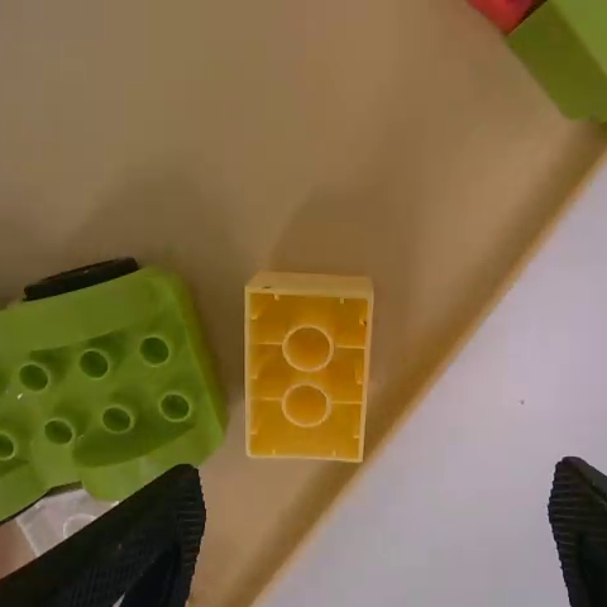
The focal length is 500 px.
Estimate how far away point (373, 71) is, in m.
0.133
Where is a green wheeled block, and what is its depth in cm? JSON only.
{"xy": [95, 381], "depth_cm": 12.8}
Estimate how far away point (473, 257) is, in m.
0.148
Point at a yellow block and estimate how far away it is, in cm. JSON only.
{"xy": [306, 367], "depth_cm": 12.9}
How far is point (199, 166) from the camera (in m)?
0.138
